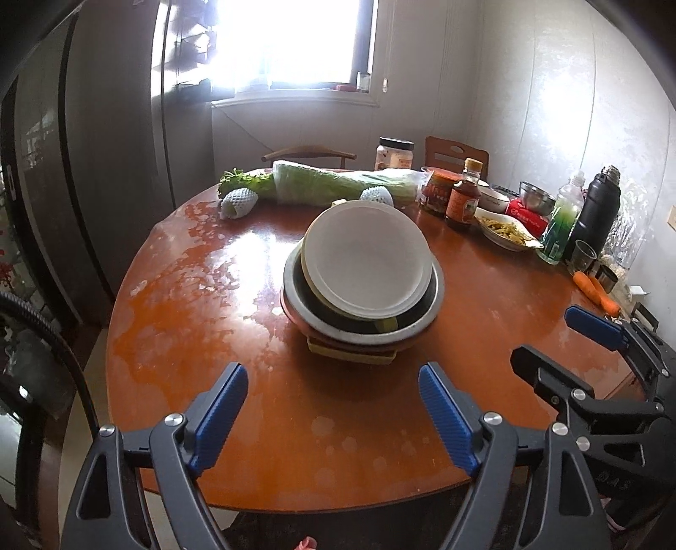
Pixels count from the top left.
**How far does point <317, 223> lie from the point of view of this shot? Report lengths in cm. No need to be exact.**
21cm

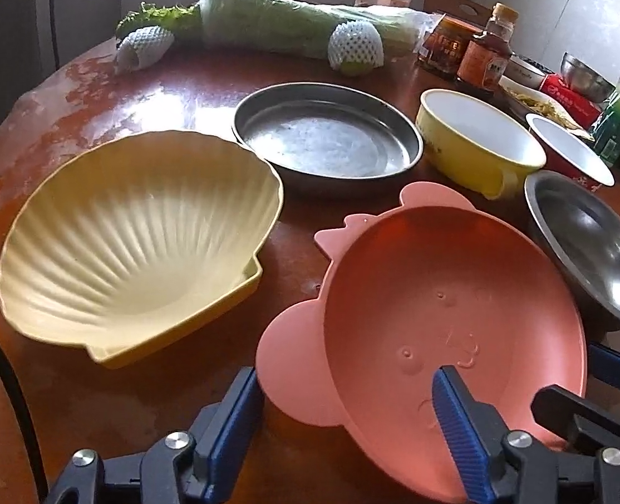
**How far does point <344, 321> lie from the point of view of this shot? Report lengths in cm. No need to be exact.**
13cm

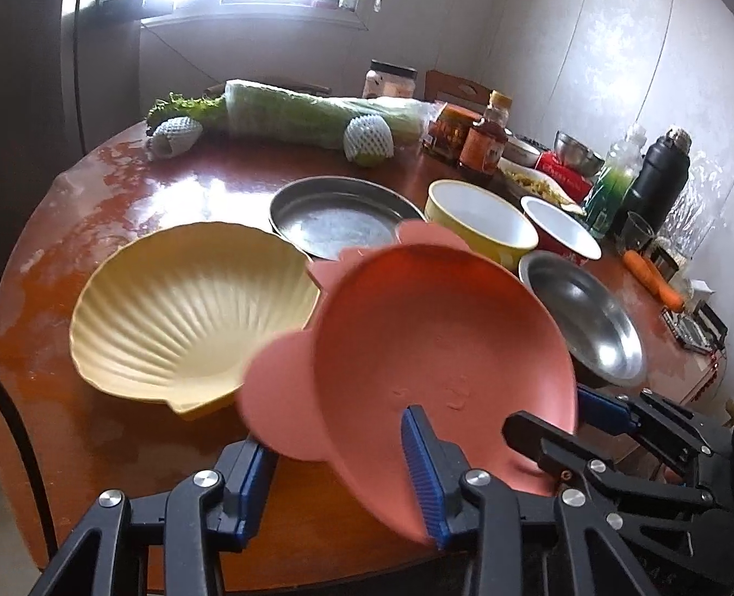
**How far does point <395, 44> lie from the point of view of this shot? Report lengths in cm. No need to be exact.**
114cm

